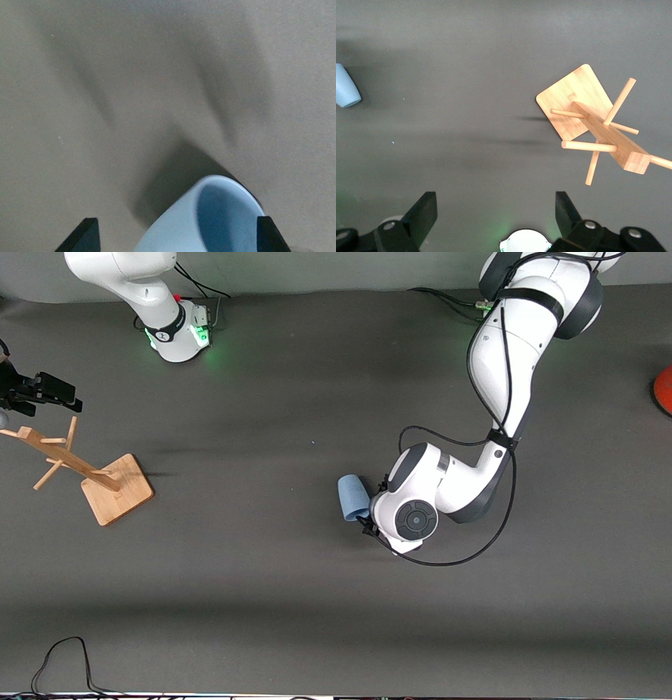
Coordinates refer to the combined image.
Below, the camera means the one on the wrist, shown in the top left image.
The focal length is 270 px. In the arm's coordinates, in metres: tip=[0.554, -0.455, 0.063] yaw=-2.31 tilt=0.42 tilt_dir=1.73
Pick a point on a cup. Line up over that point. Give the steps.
Cup: at (194, 248)
Spot straight below the gripper: (181, 229)
Offset right in the image ≈ 0.010 m
Offset up in the image ≈ -0.004 m
Image right, in the arm's axes = (cos(yaw), sin(yaw)) = (cos(-2.31), sin(-2.31)) = (-0.674, -0.739)
Image up, in the arm's axes = (-sin(yaw), cos(yaw)) = (0.739, -0.674)
Move = offset right · image right + offset up · image up = 0.010 · (-0.674, -0.739) + (-0.004) · (0.739, -0.674) = (-0.010, -0.005) m
New position = tip + move = (0.554, -0.455) + (-0.010, -0.005) = (0.544, -0.460) m
Length of the move = √((-0.010)² + (-0.005)²) = 0.011 m
Lined up already (within 0.02 m)? 0.011 < 0.02, so yes
